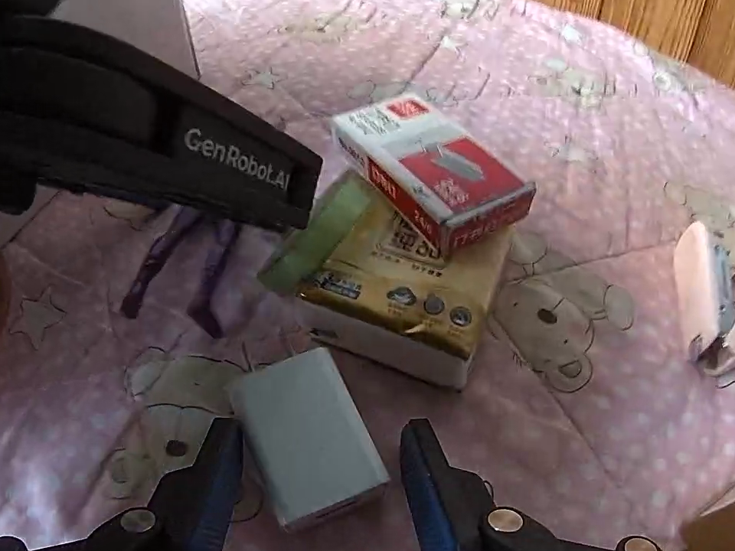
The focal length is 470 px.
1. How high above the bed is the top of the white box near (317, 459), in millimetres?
20
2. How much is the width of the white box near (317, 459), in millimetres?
28
